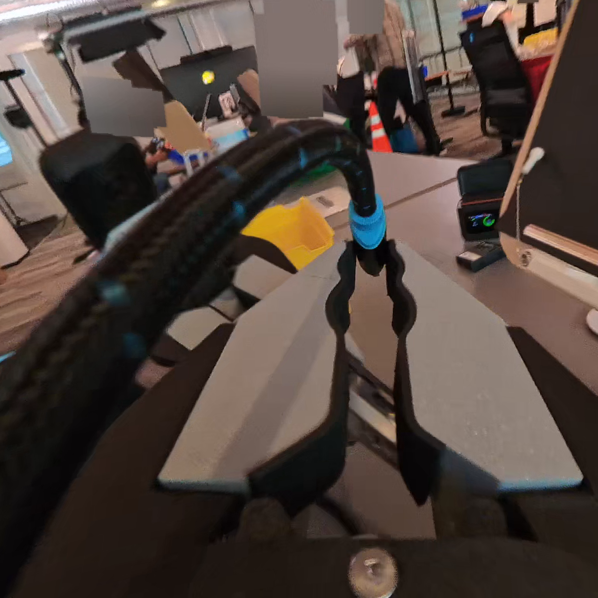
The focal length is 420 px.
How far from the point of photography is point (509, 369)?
7.8cm

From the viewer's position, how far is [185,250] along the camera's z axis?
0.054 metres

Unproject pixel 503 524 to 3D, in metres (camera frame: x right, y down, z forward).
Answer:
(0.028, 0.031, 0.055)

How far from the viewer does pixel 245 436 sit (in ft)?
0.242

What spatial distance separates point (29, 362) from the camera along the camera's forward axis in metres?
0.047

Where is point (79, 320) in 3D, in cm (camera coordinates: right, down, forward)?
(-2.2, 0.2, 4.8)

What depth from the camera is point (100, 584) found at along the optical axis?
0.058 metres

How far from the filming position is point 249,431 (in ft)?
0.244

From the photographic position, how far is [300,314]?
100 mm

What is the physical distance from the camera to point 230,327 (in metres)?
0.099

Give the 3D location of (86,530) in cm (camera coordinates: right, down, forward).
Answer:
(-2.8, 3.1, 6.4)

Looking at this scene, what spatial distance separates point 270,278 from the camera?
0.250 metres
